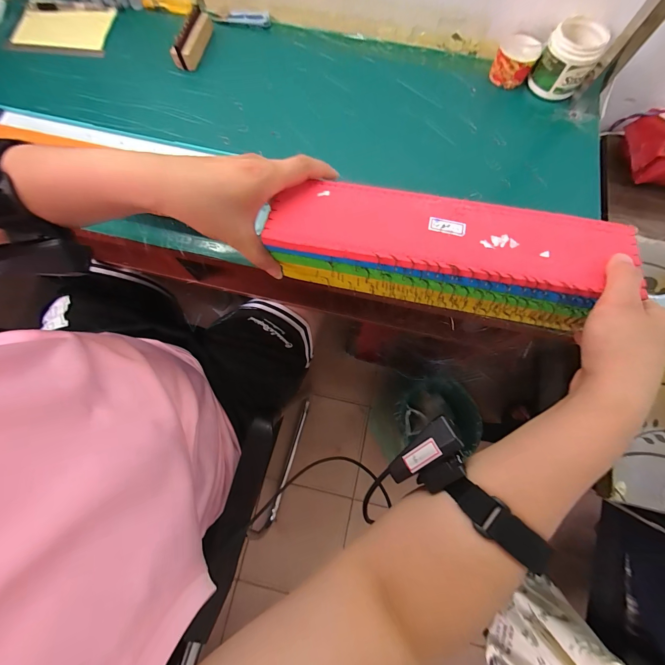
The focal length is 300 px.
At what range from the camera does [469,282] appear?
284mm

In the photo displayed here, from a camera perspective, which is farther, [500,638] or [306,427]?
[306,427]

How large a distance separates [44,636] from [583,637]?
0.790 m

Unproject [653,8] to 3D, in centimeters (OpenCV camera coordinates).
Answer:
(37.0, -37.3, 34.5)

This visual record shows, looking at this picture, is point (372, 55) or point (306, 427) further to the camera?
point (306, 427)

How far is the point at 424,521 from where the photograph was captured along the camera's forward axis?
24.0 cm

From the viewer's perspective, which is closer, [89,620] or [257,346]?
[89,620]

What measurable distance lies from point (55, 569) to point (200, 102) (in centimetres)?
56.2

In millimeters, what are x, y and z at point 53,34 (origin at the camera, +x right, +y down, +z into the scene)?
(-459, -491, 493)

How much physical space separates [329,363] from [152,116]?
30.52 inches

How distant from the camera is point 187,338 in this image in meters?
0.535

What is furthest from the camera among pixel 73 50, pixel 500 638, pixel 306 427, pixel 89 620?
pixel 306 427

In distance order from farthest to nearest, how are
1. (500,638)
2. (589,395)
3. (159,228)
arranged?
(500,638), (159,228), (589,395)

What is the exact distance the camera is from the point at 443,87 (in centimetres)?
46.1

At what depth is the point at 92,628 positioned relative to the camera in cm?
14.4

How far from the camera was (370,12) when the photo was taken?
0.483 meters

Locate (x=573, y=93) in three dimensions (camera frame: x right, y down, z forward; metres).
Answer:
(0.361, -0.358, 0.449)

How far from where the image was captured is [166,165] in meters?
0.248

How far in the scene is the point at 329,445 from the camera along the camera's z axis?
102.8 centimetres

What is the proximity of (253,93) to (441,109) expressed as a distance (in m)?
0.288

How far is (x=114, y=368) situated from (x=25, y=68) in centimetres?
53.3

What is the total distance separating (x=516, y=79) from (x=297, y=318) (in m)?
0.507

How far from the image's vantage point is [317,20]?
0.495 metres
